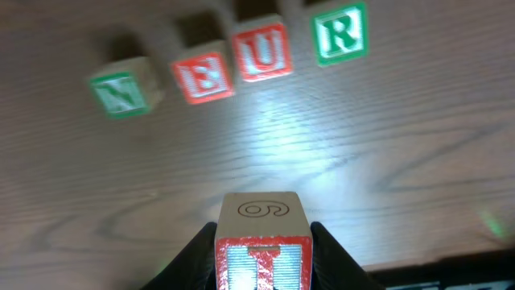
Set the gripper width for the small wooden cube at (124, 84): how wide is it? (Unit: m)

0.041 m.

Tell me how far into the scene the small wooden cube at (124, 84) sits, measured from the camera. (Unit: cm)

16.3 cm.

